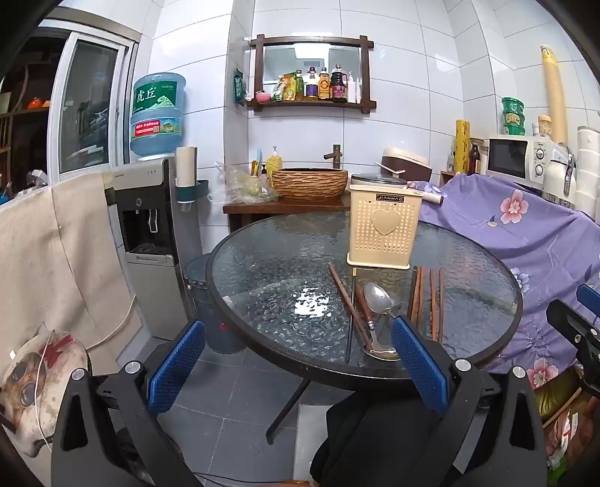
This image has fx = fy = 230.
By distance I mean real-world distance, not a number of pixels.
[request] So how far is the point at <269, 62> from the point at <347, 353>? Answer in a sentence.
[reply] The vector from the point at <269, 62> to the point at <347, 353> has a length of 1.608 metres.
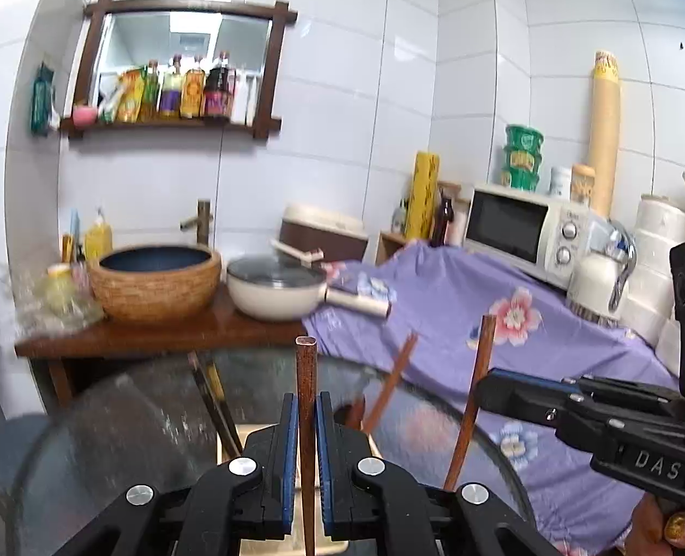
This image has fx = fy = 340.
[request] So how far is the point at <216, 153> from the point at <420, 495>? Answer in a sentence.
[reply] The vector from the point at <216, 153> to the point at <420, 495> has a length of 1.199 metres.
